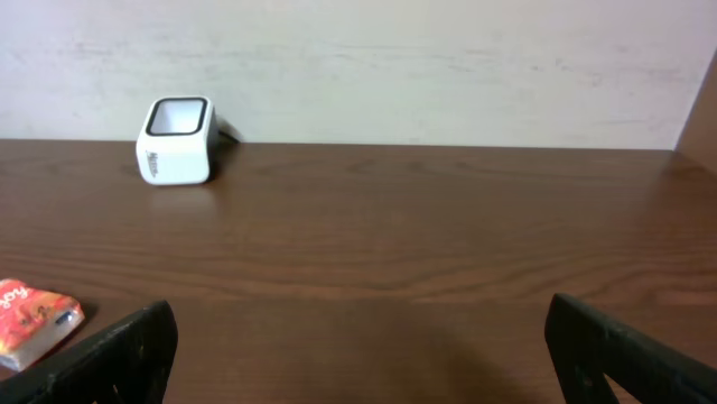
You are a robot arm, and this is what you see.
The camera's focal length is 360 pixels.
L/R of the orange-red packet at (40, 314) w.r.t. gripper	Left
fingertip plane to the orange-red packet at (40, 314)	126 mm
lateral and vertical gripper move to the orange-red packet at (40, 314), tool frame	224 mm to the left, 109 mm down
